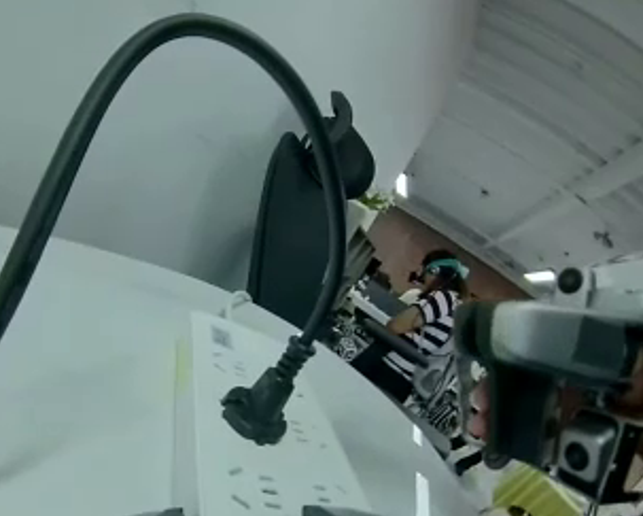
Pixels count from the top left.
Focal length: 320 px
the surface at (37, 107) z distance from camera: 27.2 cm
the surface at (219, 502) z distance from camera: 8.8 cm
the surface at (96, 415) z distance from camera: 11.8 cm
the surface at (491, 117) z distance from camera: 290.7 cm
